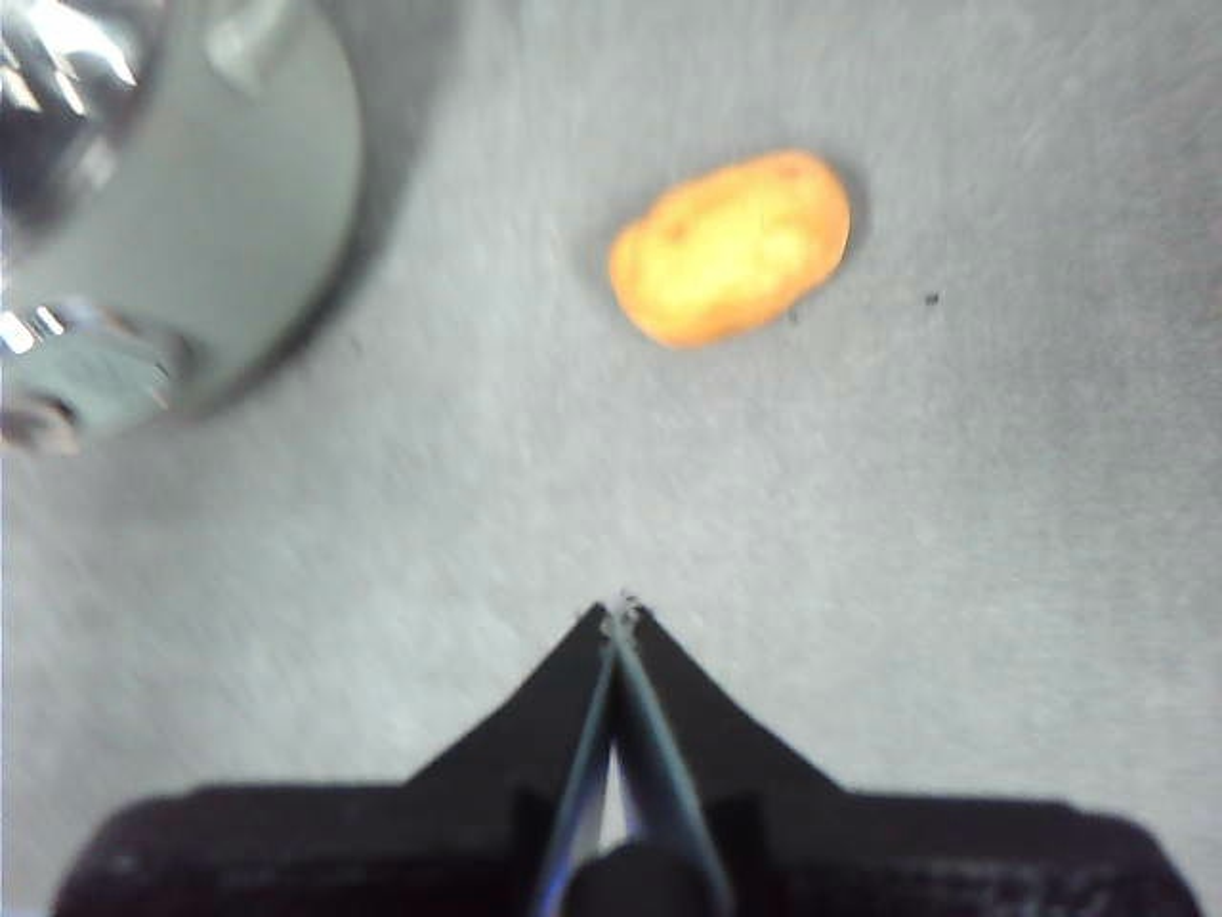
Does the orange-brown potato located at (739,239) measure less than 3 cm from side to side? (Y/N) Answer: N.
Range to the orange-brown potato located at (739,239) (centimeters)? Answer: It's about 30.8 cm away.
